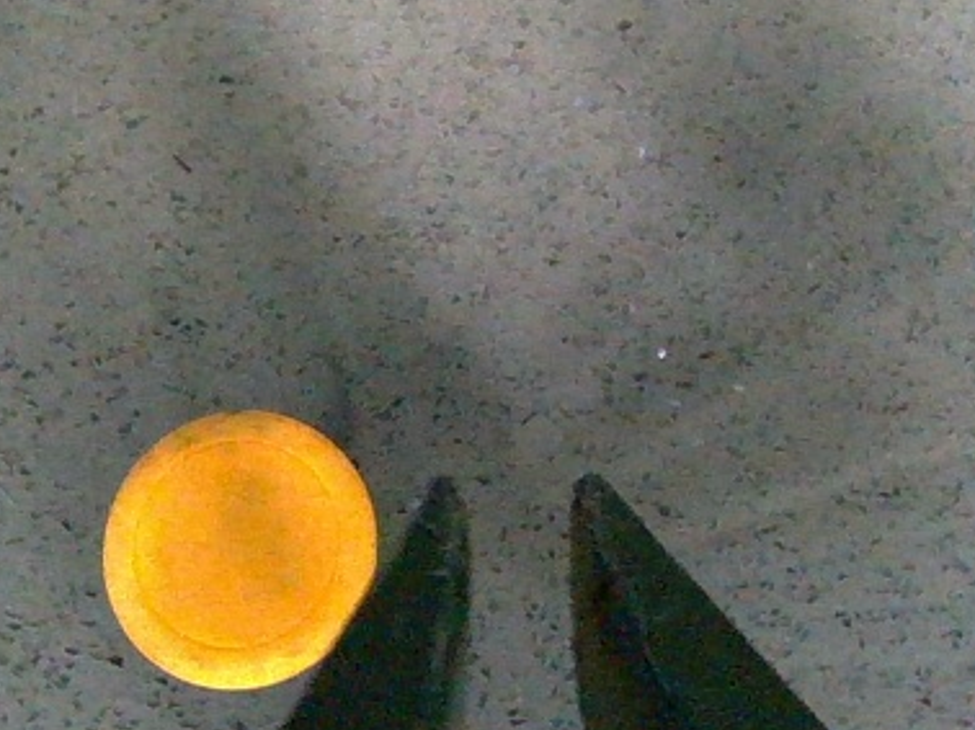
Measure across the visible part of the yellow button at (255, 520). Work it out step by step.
True span ≈ 3.8 cm
Endpoints: (164, 665), (313, 430)
Span in pixels = √((313 - 164)² + (665 - 430)²) = 278 px
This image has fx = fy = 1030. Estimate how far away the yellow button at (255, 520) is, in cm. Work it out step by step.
Depth = focal length · true span / span in pixels = 1030 · 3.8 / 278 = 14.1 cm
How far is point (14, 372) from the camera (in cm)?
20.7
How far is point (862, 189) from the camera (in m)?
0.233
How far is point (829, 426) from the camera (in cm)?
21.3
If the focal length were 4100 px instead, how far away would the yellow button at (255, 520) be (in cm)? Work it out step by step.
Depth = focal length · true span / span in pixels = 4100 · 3.8 / 278 = 56.0 cm
